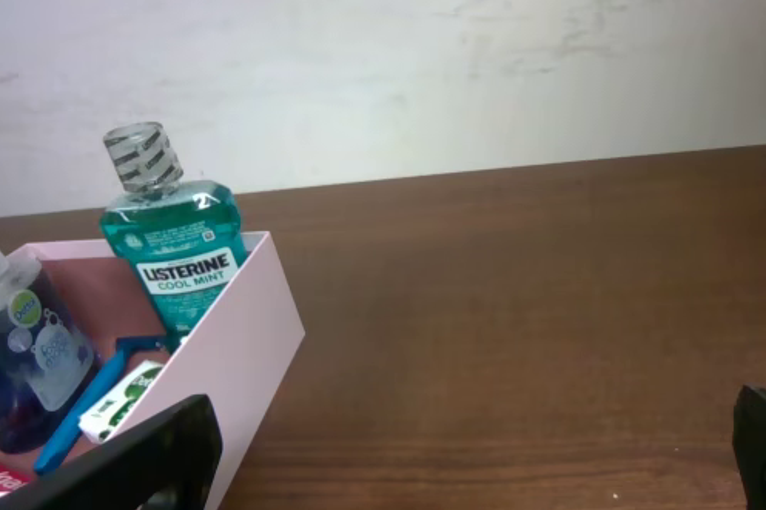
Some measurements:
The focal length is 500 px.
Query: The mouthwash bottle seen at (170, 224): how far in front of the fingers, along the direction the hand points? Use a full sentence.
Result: Only counting the approach direction, the mouthwash bottle seen at (170, 224) is forward of the fingertip plane by 0.202 metres.
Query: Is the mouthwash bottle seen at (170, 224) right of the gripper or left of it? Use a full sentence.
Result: To grasp the mouthwash bottle seen at (170, 224), the jaws have to slide left.
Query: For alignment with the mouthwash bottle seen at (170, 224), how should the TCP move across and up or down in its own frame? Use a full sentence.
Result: The sideways and vertical offset from the gripper's axis to the mouthwash bottle seen at (170, 224) is 0.174 metres to the left and 0.045 metres down.
